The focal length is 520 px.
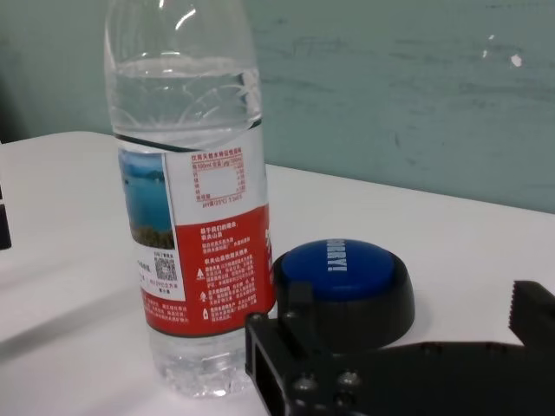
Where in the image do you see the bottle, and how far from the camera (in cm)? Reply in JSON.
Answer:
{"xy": [196, 199], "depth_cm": 21.3}

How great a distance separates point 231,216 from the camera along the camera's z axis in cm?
22.1

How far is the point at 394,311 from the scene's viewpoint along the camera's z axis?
0.281m

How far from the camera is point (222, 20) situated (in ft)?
0.686

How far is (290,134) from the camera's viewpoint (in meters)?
0.608

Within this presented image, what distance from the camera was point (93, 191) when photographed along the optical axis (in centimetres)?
57.6

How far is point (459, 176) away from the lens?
0.490 m

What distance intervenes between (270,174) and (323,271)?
1.066 ft

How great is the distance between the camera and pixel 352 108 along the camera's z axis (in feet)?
1.780

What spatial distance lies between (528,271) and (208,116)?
252 millimetres

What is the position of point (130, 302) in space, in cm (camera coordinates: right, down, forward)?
(-10.0, 5.7, 34.1)

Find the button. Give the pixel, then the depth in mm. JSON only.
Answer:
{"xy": [342, 272], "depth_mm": 286}

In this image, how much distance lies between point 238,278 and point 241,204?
3.4 centimetres

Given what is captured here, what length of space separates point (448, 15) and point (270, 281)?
31.9 cm

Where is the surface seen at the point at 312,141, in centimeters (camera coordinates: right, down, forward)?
(3.1, -8.3, 59.0)

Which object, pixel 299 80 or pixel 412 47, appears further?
pixel 299 80

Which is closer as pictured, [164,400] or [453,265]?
[164,400]

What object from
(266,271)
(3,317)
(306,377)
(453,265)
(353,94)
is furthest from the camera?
(353,94)

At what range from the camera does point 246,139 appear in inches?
8.58
